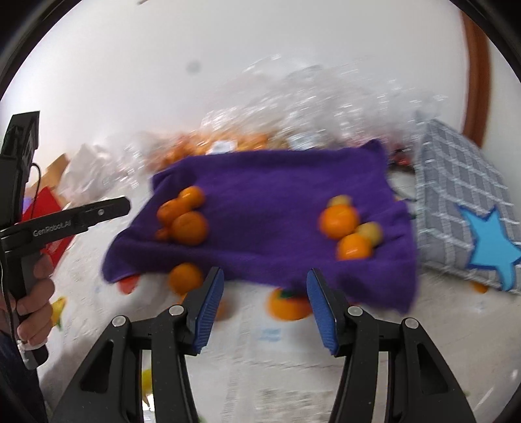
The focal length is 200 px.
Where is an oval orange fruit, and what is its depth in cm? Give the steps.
Position in the image: (189, 229)
Edges: (180, 215), (199, 244)
Apparent span = √((199 − 180)² + (244 − 215)²) = 35 px
Actual span ≈ 4.0 cm
Distance = focal length × actual span ÷ apparent span = 200 × 4.0 ÷ 35 = 22.9 cm
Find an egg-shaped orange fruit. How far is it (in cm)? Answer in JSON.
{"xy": [339, 221], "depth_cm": 19.7}
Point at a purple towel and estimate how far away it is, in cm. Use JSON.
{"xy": [266, 200], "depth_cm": 27.4}
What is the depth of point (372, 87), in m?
0.225
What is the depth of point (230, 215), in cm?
26.3
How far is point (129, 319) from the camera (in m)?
0.172
